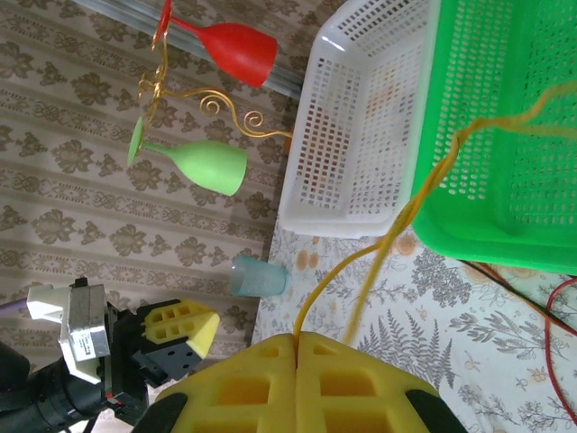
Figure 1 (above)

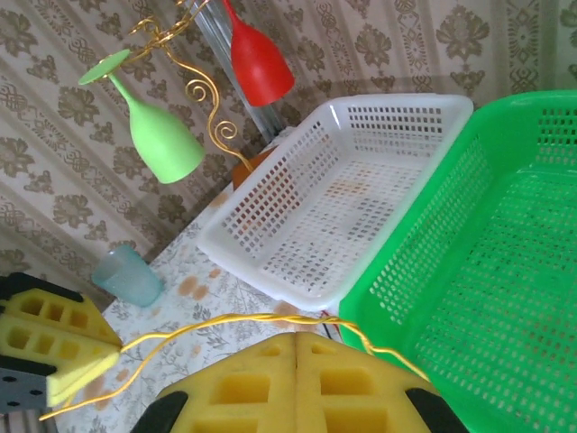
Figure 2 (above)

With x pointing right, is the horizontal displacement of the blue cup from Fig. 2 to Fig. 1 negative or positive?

Positive.

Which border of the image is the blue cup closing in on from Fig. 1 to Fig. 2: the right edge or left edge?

Left edge.

